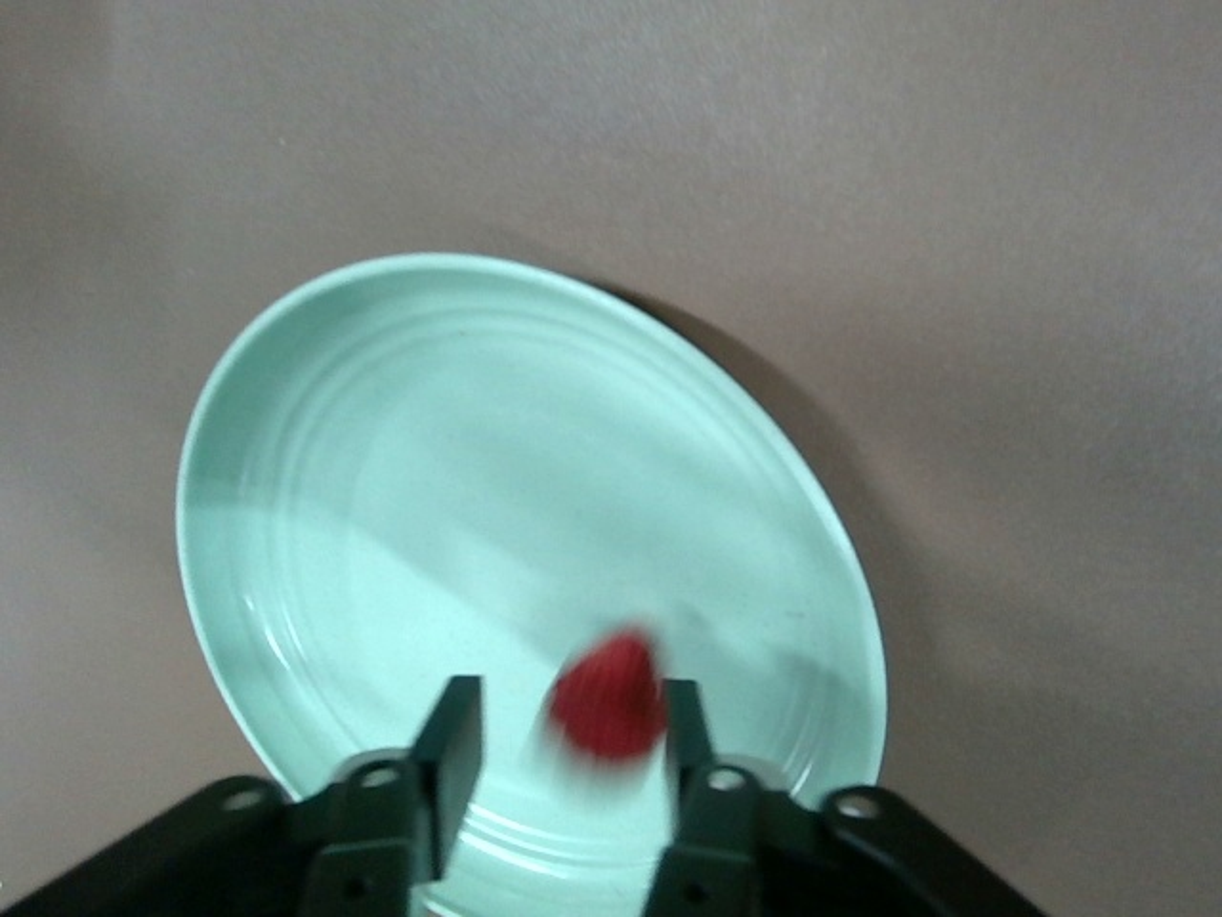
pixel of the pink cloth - pink cloth not found
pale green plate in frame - yes
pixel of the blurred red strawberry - (606,696)
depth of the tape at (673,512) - no tape in view
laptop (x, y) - not found
